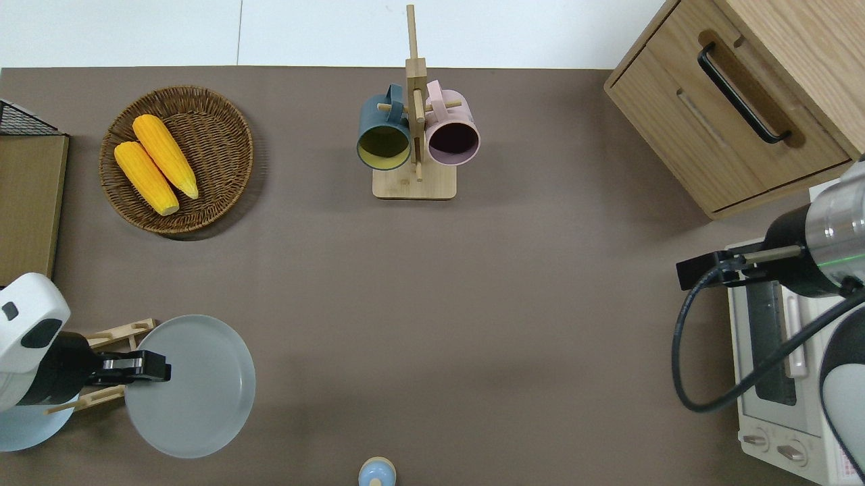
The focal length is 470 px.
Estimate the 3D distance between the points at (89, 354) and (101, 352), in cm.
3.5
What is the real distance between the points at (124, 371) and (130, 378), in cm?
2.3
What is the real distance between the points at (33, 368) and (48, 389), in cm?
3.6
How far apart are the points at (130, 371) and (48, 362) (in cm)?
10.6
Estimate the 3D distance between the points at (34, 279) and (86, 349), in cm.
9.0
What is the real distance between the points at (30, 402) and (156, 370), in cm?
12.1
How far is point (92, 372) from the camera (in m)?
0.491
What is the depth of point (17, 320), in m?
0.424
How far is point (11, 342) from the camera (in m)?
0.414
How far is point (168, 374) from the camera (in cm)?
59.5
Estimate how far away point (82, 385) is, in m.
0.484
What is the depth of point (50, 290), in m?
0.444
